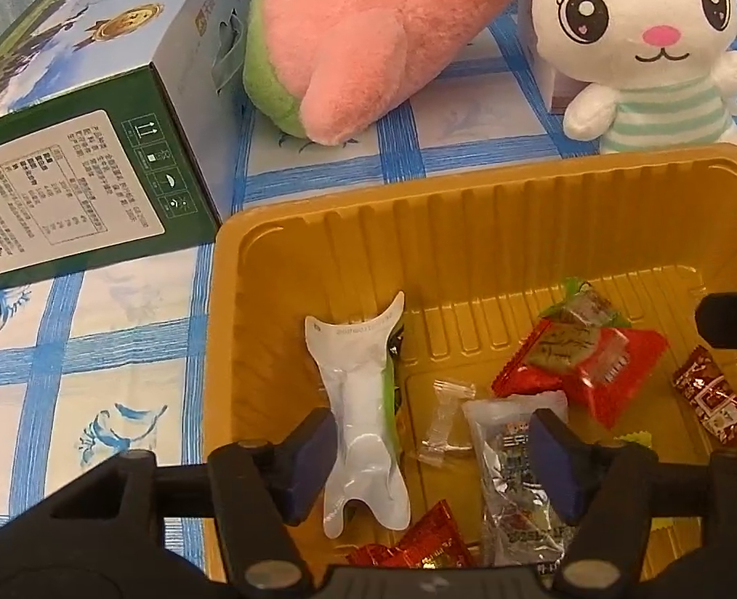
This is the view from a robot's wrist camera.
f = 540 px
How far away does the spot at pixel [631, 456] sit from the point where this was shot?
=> Roughly 8.8 cm
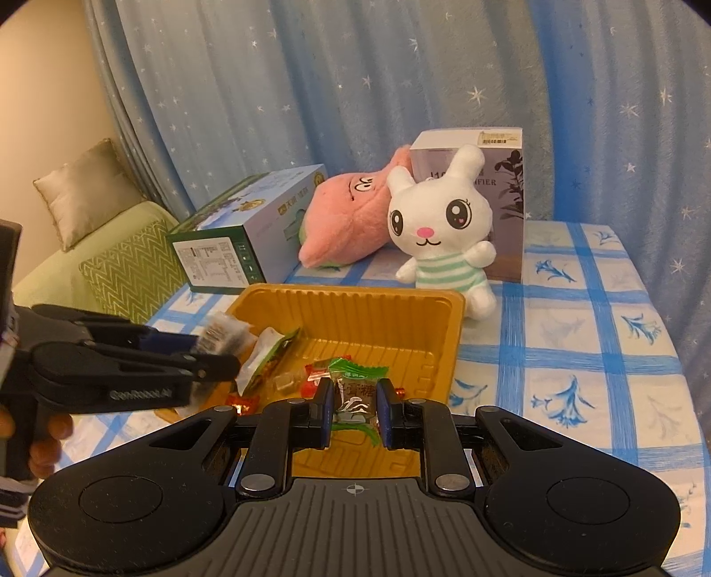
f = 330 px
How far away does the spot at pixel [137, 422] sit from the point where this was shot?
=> Roughly 36.3 cm
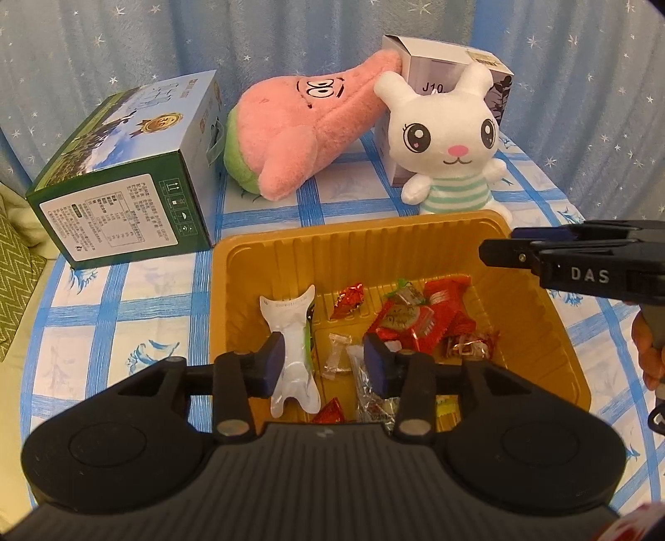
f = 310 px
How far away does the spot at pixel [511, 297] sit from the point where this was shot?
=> Roughly 25.0 cm
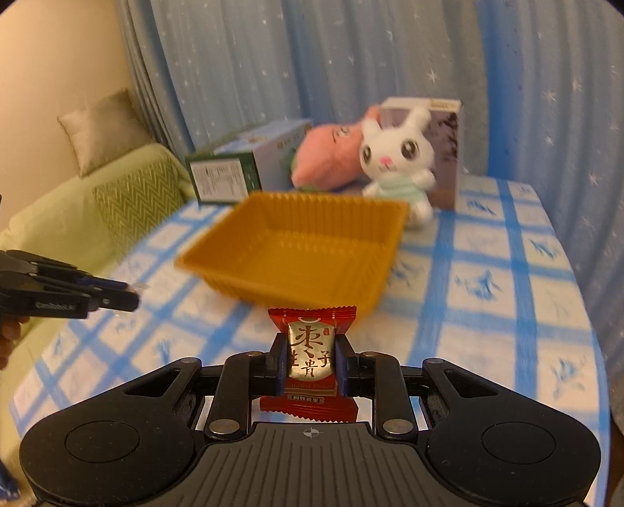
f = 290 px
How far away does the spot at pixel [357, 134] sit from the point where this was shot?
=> Roughly 51.7 cm
